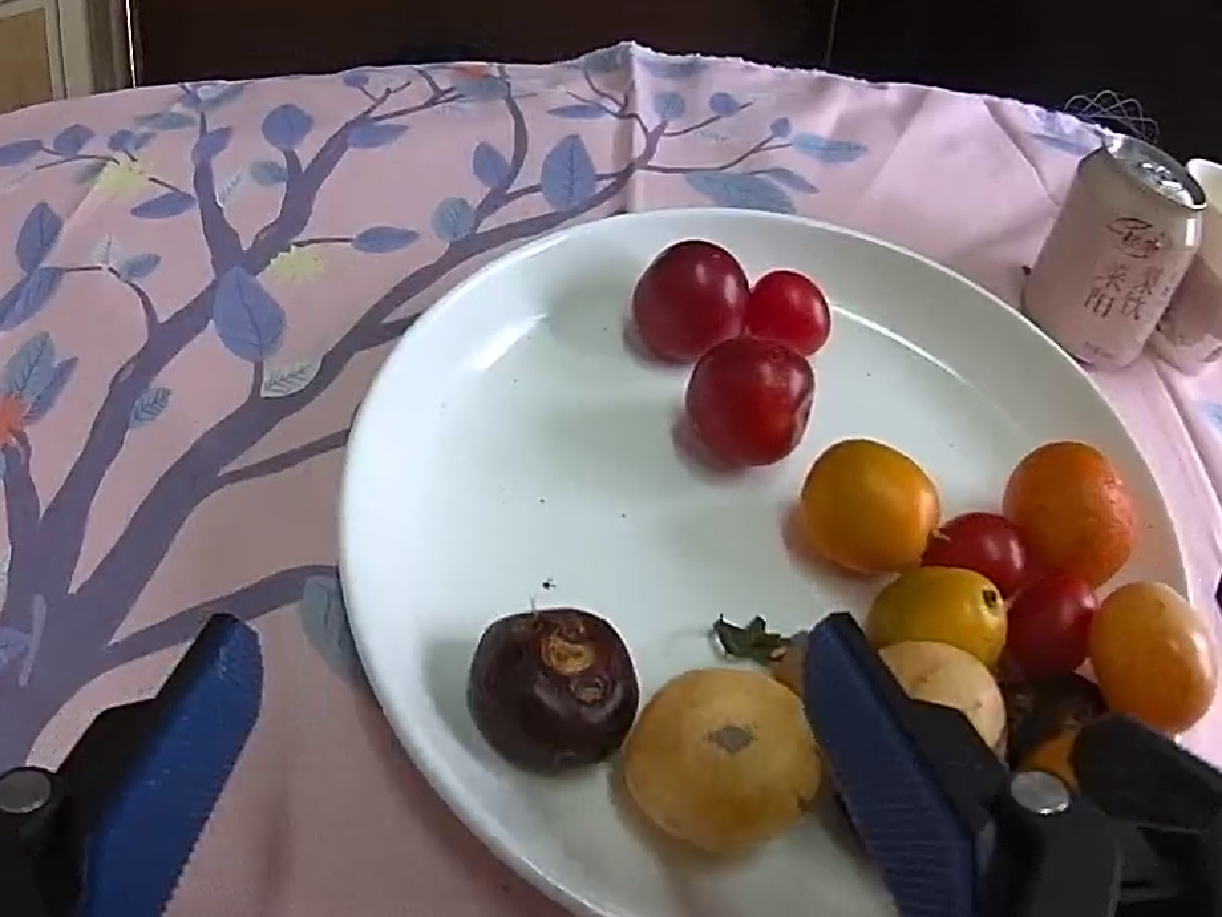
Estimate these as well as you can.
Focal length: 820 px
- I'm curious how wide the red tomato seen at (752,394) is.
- The physical width of the red tomato seen at (752,394) comes out to 3.6 centimetres.
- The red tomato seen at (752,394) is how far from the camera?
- The distance between the lens and the red tomato seen at (752,394) is 22.9 centimetres.
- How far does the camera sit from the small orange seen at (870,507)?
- The photo places the small orange seen at (870,507) at a depth of 20.4 centimetres.
